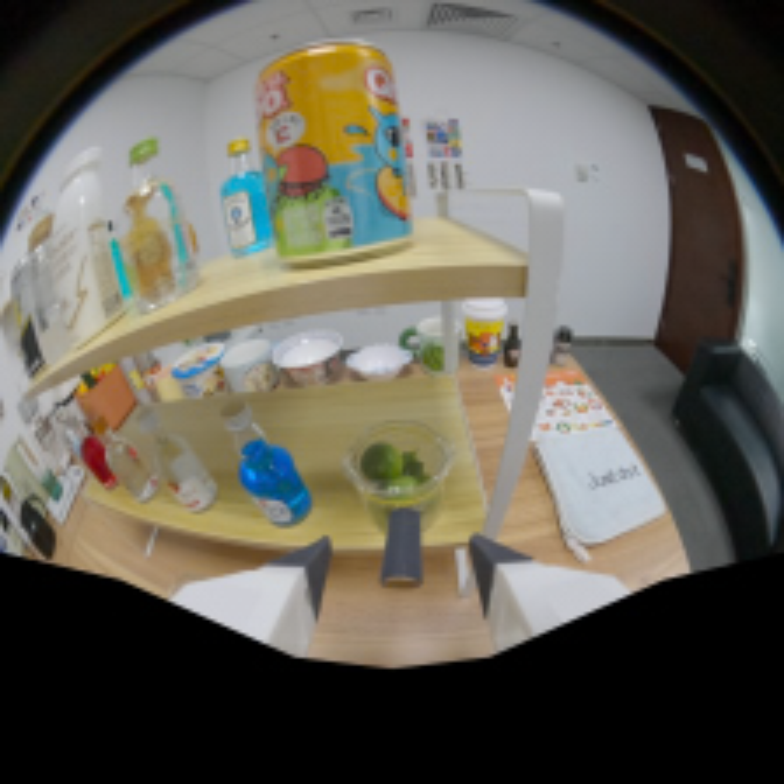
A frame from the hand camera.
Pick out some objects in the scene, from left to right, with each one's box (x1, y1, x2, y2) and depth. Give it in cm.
1. clear glass bottle: [136, 410, 217, 511], 18.6 cm
2. small blue bottle: [220, 136, 273, 256], 15.9 cm
3. clear glass bottle: [220, 402, 312, 528], 17.5 cm
4. white bowl: [273, 329, 343, 385], 60.5 cm
5. clear bowl with handle: [343, 420, 455, 532], 17.2 cm
6. white bowl: [346, 343, 413, 382], 61.4 cm
7. green lime: [360, 441, 402, 480], 17.5 cm
8. green lime: [385, 476, 420, 497], 16.0 cm
9. green lime: [402, 452, 424, 480], 17.2 cm

